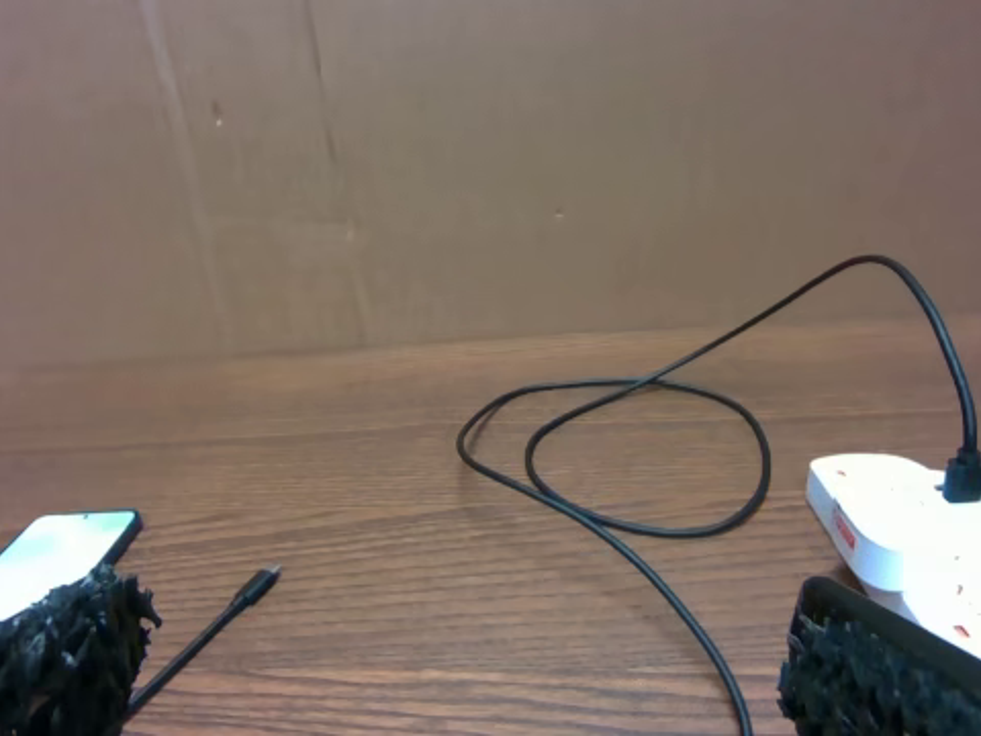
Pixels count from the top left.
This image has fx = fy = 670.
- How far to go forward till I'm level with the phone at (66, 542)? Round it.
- Around 0.25m
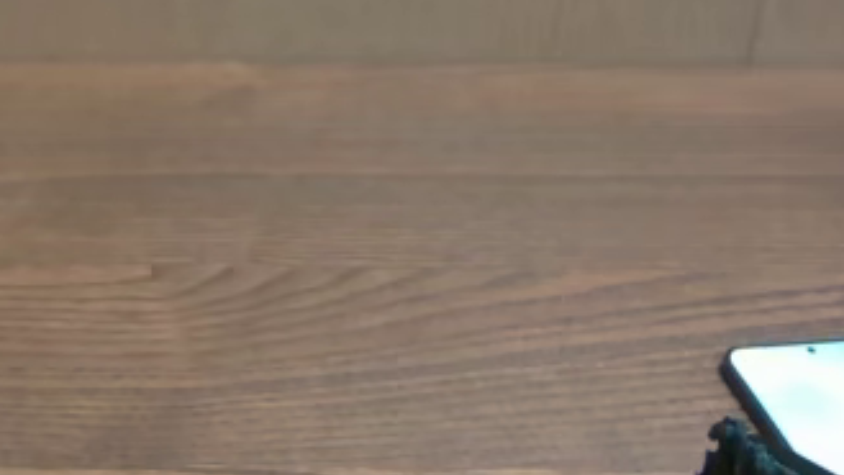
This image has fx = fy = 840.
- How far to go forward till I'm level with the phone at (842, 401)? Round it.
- Around 0.18m
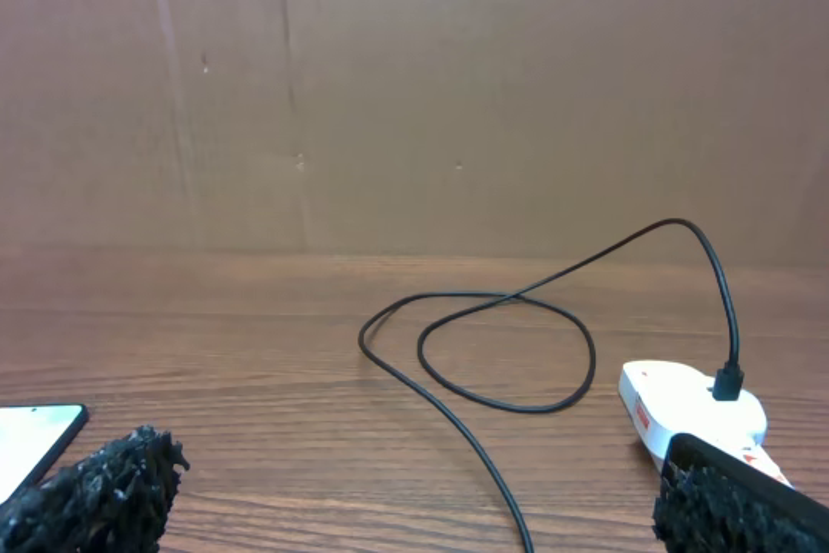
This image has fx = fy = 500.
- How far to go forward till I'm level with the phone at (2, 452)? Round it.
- Around 0.17m
